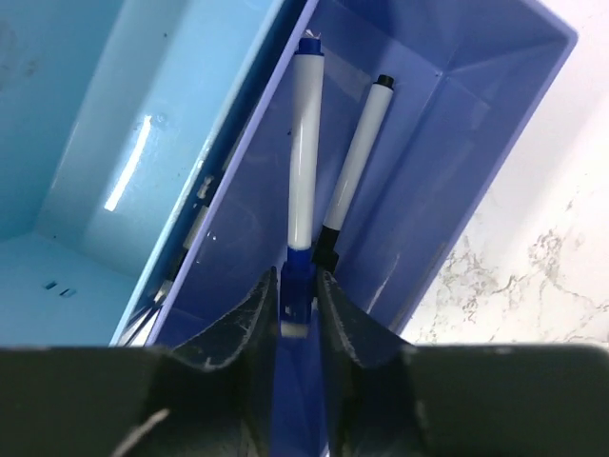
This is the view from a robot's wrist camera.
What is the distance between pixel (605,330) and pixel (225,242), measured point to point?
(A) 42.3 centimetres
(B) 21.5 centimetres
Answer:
B
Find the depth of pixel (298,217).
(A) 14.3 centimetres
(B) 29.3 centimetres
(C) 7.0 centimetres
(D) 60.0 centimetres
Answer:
A
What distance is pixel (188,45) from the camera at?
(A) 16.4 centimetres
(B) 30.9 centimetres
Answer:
A
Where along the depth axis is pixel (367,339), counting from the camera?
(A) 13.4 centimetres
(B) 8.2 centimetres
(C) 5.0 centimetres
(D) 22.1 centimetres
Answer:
B
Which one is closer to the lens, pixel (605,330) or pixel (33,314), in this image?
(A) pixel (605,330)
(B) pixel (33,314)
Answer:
B
